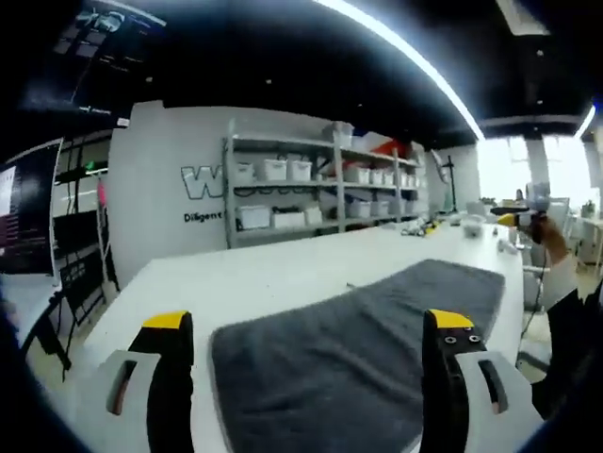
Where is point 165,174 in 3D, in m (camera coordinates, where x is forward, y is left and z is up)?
(2.109, 1.870, 0.666)

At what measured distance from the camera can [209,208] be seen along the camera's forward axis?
2.52 metres

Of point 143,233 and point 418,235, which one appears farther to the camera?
point 143,233

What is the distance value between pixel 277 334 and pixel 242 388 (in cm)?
12.9

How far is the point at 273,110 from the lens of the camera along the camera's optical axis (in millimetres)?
3024

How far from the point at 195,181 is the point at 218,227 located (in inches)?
28.54

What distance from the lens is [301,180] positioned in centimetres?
251.5

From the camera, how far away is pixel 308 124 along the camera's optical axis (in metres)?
3.42

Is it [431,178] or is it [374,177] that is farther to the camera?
[431,178]

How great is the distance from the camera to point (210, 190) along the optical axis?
2.52m

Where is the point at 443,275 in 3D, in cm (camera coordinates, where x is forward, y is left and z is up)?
(46.0, -39.6, -14.6)

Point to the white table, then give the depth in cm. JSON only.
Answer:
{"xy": [264, 274], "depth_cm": 63.1}

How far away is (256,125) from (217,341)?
322.2 cm

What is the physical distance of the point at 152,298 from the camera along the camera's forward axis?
39.4 centimetres

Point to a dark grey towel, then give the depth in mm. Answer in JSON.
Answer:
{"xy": [358, 340], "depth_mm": 268}

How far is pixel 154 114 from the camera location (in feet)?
6.07

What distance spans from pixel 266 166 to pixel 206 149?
1.04 m

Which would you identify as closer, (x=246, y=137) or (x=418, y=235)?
(x=418, y=235)

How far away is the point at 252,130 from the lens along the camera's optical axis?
282.6 centimetres
